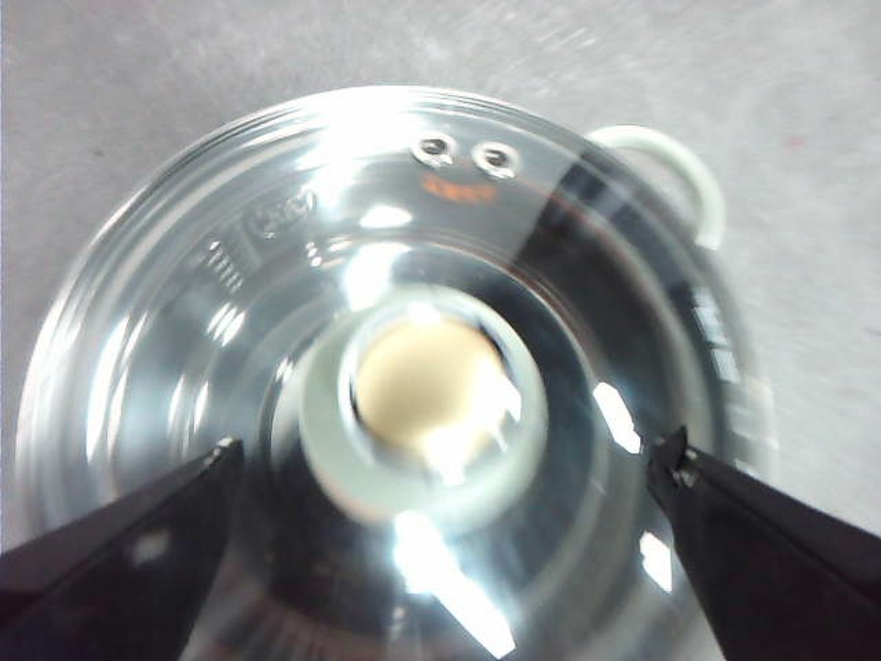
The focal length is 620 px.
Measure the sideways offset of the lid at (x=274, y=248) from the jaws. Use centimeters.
Left 7.4 centimeters
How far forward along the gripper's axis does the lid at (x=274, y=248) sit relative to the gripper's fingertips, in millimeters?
142 millimeters
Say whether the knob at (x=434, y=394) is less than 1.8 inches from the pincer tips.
Yes
